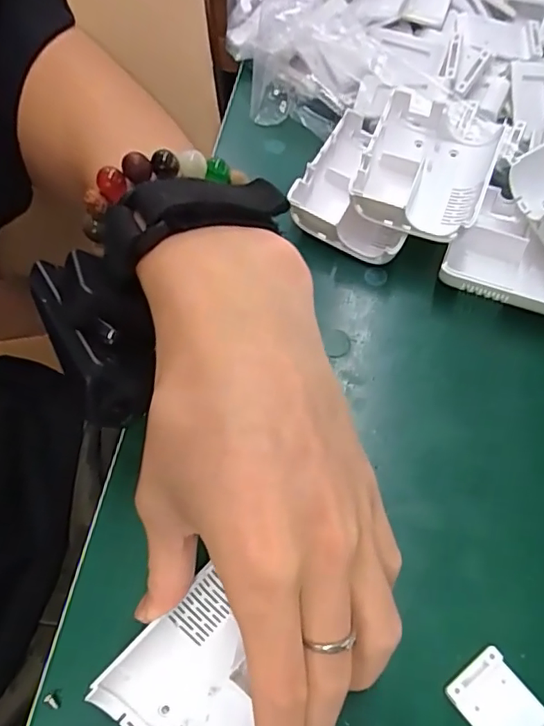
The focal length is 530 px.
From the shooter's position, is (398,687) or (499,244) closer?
(398,687)

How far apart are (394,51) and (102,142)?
205 millimetres

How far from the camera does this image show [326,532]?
0.154 m

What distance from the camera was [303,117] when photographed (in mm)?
365

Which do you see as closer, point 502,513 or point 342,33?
point 502,513

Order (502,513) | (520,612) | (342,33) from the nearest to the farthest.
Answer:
1. (520,612)
2. (502,513)
3. (342,33)

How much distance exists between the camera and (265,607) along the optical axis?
14.1 centimetres

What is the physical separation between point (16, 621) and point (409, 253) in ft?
1.091

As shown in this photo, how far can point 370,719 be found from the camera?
19.5 centimetres

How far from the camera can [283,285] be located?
0.583 ft

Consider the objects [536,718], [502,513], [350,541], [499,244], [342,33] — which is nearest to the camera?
[350,541]

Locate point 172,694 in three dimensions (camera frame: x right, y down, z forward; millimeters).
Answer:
(-40, 133, 196)

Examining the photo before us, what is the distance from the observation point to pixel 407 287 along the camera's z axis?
30.6cm

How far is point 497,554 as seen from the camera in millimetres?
228

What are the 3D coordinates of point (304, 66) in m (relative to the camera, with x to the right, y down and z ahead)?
(0.024, -0.185, 0.376)

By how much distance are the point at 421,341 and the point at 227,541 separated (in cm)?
18.4

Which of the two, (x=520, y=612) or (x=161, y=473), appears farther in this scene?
(x=520, y=612)

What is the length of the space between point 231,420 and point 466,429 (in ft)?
0.523

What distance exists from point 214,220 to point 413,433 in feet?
0.470

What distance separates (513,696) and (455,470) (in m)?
0.104

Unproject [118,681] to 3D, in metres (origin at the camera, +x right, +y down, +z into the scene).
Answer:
(-0.060, 0.124, 0.193)

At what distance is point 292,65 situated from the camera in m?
0.379

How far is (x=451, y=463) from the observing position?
0.832ft
